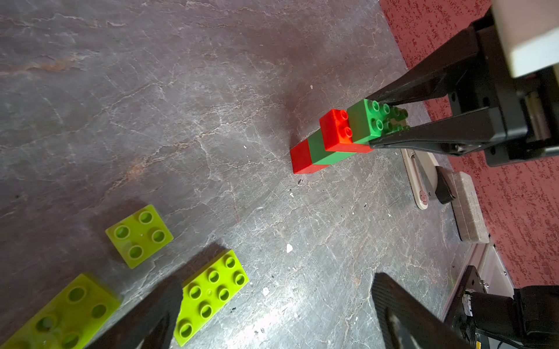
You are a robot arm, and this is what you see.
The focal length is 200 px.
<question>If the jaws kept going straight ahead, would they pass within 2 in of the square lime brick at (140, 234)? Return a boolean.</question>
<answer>False</answer>
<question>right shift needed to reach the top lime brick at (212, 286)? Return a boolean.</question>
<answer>False</answer>
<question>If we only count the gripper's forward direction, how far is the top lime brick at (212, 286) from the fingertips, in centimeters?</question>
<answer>Roughly 4.1 cm ahead of the tips.</answer>
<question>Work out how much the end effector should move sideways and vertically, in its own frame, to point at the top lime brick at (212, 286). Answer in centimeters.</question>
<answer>The gripper should go 5.3 cm to the left and 6.1 cm down.</answer>
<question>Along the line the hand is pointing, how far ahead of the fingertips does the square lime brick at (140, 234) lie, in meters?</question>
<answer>0.047 m along the approach axis.</answer>
